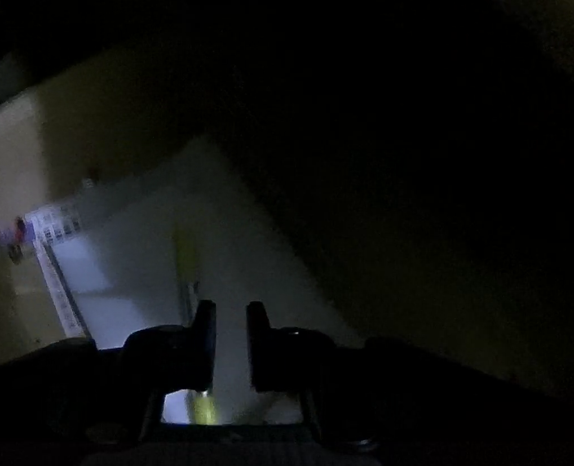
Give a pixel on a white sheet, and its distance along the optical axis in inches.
(118, 260), 10 inches
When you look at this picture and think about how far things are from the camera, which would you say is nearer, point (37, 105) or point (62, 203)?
point (37, 105)
